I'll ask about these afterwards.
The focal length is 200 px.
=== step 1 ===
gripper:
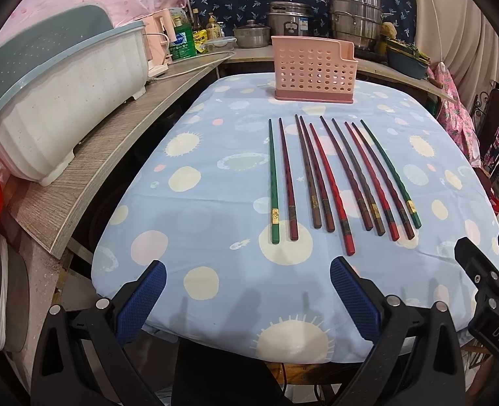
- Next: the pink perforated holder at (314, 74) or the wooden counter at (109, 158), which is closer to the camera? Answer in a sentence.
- That's the wooden counter.
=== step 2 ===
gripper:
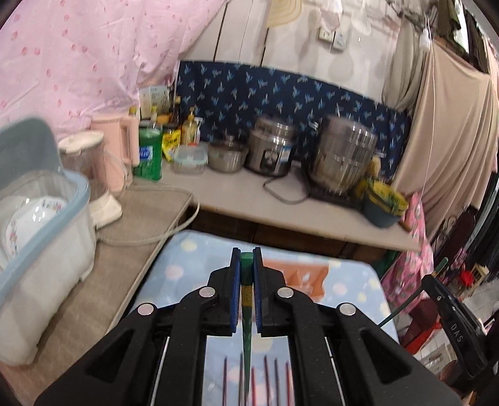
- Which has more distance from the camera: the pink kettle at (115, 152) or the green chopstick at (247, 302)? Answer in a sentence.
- I'd go with the pink kettle.
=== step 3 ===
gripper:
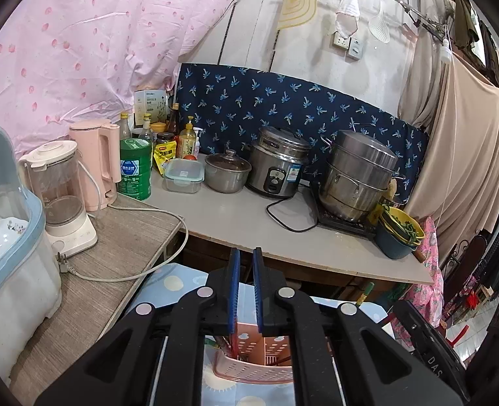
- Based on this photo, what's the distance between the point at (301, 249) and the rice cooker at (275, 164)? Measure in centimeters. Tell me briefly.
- Straight line: 33.8 centimetres.
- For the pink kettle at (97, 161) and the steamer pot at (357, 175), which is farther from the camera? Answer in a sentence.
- The steamer pot sits farther back.
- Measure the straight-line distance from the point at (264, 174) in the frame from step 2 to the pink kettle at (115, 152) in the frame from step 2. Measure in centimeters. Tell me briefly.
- Just about 64.9 centimetres.
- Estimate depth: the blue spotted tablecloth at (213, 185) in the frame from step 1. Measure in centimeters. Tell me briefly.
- Roughly 25.7 centimetres.
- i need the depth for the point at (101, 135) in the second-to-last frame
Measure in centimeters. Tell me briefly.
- Close to 39.0 centimetres.
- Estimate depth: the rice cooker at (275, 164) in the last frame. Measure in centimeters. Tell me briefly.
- Roughly 75.9 centimetres.
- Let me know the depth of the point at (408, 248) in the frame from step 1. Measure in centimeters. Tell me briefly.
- Roughly 16.9 centimetres from the viewpoint.
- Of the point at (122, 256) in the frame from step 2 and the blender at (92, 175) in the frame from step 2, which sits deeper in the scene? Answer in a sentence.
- I'd go with the blender at (92, 175) in the frame from step 2.
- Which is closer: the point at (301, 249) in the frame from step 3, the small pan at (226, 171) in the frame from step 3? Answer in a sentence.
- The point at (301, 249) in the frame from step 3 is nearer.
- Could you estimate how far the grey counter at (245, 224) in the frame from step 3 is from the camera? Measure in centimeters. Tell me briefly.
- Around 64.9 centimetres.
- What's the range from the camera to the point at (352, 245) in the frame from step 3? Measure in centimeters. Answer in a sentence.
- The depth is 68.6 centimetres.
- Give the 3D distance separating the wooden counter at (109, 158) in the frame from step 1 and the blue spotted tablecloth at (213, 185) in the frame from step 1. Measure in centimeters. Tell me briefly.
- Somewhere around 15.4 centimetres.
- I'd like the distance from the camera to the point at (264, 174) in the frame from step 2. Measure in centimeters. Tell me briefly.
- About 93.9 centimetres from the camera.
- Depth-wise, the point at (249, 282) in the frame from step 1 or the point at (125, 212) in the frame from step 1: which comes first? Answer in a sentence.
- The nearer one is the point at (249, 282) in the frame from step 1.
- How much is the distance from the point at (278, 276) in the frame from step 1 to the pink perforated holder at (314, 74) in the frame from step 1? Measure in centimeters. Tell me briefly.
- 39.0 centimetres
